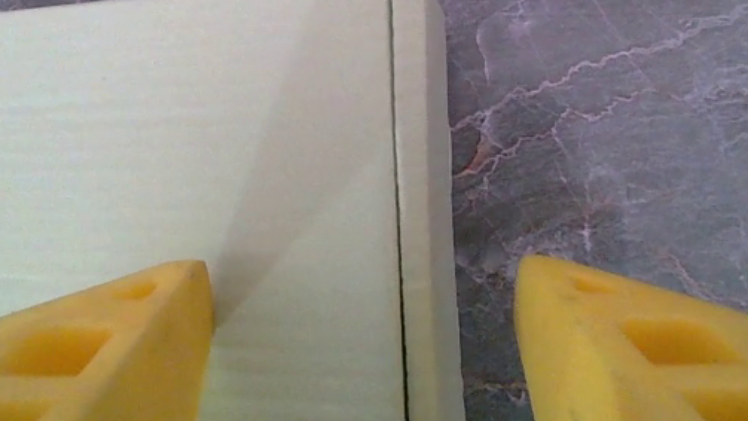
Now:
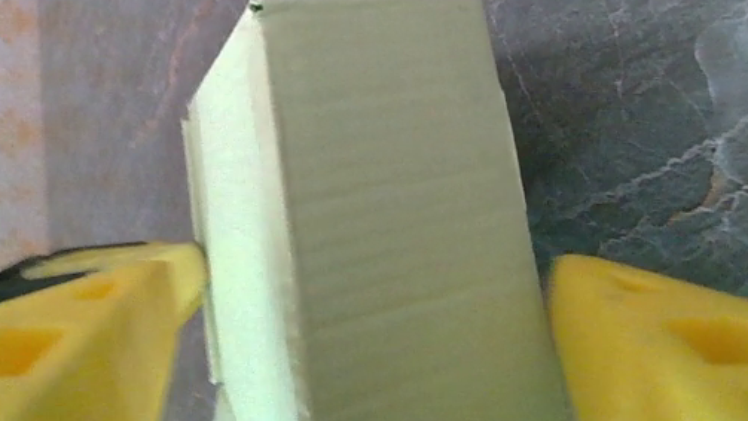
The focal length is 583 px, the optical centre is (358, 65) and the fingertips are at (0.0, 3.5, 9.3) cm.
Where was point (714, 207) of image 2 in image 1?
[478, 169]
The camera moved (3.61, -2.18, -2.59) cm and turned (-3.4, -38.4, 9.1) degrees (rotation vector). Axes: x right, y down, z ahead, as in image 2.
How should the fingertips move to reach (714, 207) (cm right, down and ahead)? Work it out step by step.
Match in image 1: (478, 169)
Lens distortion: small
With the camera's turn undone = (478, 169) rotated by (3.4, 38.4, -9.1) degrees = (1072, 104)
Parallax in x = 1072 − 714 = 358 px
Pixels from centre = 1072 − 358 = 714 px
Depth = (focal length × move right − pixels from centre × move ahead) ÷ parallax = (583 × 3.61 − 714 × (-2.59)) ÷ 358 = (2104.63 − (-1849.26)) ÷ 358 = 3953.89 ÷ 358 = 11.0 cm
Right of the camera = (x − centre x) × depth ÷ focal length = (714 − 358) × 11.0 ÷ 583 = 6.7 cm
Down from the camera = (y − centre y) × depth ÷ focal length = (207 − 65) × 11.0 ÷ 583 = 2.7 cm
Offset = (right, down, depth) − fingertips = (6.7, 2.7, 11.0) − (0.0, 3.5, 9.3) = (6.7, -0.8, 1.7) cm
Would closing now pinch that exact spot? no
